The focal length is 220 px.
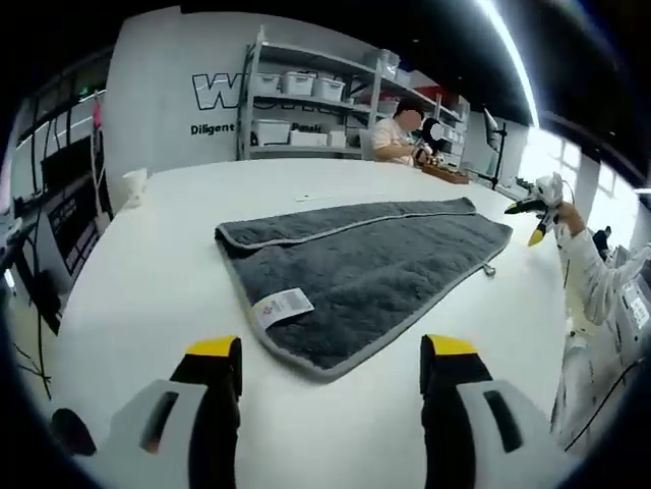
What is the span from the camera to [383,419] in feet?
0.375

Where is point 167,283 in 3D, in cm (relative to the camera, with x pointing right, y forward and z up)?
(-19.3, 20.0, -4.7)

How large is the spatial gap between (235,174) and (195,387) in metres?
0.725

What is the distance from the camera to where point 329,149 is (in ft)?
7.775

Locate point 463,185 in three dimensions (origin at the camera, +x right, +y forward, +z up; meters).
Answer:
(0.870, 1.162, 0.376)

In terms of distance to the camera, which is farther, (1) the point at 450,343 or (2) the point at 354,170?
(2) the point at 354,170

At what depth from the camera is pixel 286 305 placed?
0.190 m

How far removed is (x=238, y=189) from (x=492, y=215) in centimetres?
88.0

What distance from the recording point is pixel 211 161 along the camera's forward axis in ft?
7.056

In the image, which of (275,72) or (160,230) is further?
(275,72)

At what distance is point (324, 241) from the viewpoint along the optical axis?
31.3 cm

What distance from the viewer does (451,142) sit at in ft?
11.571

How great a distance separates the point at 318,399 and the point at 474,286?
0.266 meters

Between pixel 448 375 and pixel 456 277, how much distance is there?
24.9 centimetres

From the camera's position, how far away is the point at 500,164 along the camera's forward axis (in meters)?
1.542

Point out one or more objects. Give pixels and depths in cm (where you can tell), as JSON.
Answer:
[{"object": "white table", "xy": [132, 274]}, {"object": "grey towel", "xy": [366, 265], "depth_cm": 27.2}, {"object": "white label", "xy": [283, 304], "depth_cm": 19.1}]

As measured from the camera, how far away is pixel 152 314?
158 mm

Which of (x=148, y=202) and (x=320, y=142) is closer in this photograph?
(x=148, y=202)
